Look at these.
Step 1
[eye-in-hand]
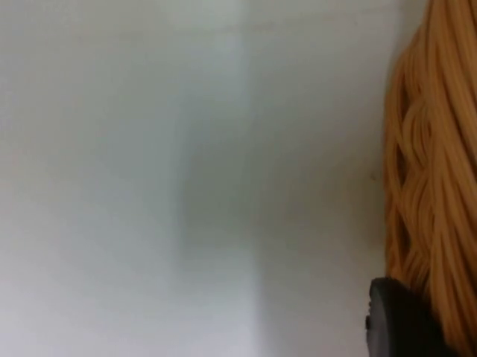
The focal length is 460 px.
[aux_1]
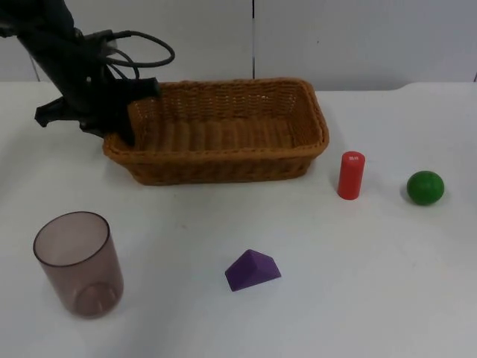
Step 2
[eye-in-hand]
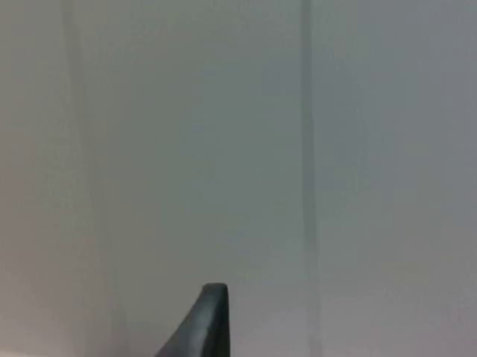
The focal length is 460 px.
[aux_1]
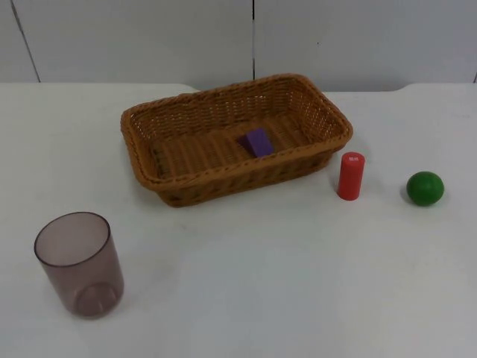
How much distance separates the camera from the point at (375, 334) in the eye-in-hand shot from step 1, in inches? 4.4
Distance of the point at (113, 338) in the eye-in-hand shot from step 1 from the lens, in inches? 5.6
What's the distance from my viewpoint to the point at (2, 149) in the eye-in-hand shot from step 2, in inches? 19.9
